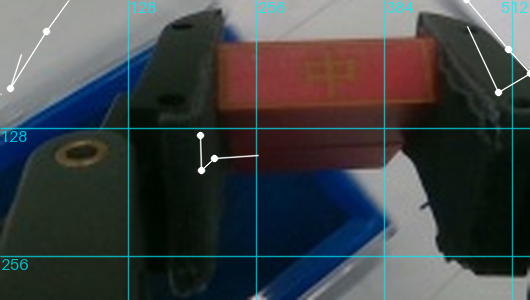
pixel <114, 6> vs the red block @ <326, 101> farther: pixel <114, 6>
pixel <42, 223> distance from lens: 6.4 cm
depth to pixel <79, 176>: 7.1 cm
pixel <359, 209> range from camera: 16.5 cm
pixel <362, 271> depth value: 17.5 cm
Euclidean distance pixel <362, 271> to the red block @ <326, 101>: 10.5 cm
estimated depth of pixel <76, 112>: 16.8 cm
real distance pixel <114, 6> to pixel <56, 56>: 2.6 cm
